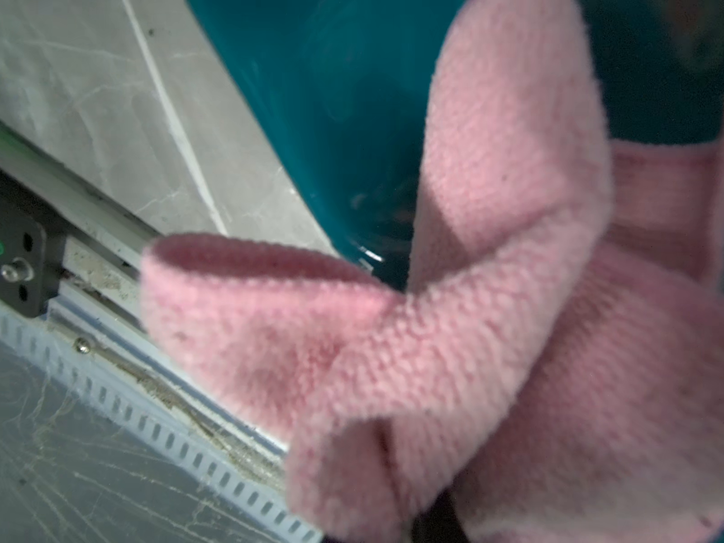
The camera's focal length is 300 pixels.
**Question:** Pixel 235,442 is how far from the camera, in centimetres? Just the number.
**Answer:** 20.1

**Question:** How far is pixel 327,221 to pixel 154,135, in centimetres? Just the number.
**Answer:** 9.2

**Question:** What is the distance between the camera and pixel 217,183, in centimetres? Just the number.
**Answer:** 14.8

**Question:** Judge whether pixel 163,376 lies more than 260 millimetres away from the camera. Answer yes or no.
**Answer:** No

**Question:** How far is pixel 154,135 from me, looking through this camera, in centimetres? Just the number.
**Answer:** 14.9

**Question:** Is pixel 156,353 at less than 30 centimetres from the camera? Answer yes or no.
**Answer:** Yes

